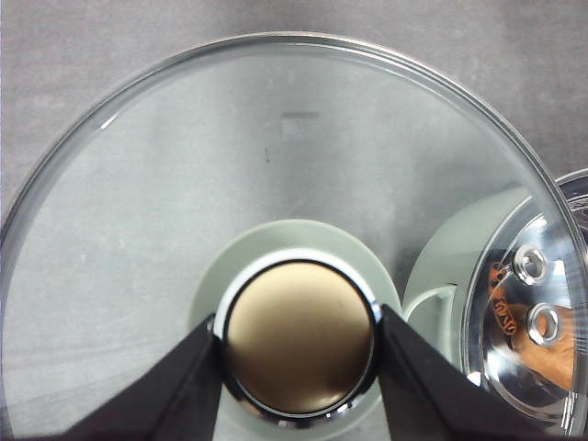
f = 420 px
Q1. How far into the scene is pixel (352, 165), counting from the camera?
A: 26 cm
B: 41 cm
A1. B

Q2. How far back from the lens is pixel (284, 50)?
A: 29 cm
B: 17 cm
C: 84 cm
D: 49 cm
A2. B

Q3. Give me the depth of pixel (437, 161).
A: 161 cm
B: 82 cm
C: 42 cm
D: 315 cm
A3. C

